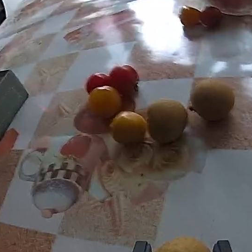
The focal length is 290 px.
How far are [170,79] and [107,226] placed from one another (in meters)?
0.120

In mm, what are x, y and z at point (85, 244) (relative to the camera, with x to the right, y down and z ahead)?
(-25, 67, 154)

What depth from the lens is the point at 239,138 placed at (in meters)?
0.159

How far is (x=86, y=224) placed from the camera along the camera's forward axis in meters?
0.162

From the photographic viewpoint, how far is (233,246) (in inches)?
4.75

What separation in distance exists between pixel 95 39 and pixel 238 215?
248 millimetres

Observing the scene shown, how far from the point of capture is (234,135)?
0.161 metres

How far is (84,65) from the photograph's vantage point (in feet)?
0.924

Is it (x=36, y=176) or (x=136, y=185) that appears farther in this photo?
(x=36, y=176)

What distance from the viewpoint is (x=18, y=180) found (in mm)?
212

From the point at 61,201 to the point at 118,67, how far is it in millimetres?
105

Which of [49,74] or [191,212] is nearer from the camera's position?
[191,212]

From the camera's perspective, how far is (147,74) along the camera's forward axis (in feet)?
0.759

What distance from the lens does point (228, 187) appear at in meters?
0.142

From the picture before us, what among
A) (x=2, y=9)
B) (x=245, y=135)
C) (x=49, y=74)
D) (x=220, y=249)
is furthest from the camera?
(x=2, y=9)

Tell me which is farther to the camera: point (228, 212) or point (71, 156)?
point (71, 156)

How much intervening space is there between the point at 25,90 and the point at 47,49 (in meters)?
0.087

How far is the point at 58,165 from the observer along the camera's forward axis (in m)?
0.204

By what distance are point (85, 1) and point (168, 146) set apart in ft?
1.095

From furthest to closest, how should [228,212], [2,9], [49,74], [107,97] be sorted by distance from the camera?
[2,9]
[49,74]
[107,97]
[228,212]

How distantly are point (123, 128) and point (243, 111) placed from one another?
7.7 cm

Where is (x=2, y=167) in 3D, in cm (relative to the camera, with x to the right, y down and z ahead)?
(-11.0, 3.2, 23.3)

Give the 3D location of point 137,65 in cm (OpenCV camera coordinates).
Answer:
(0.8, -5.3, 24.5)
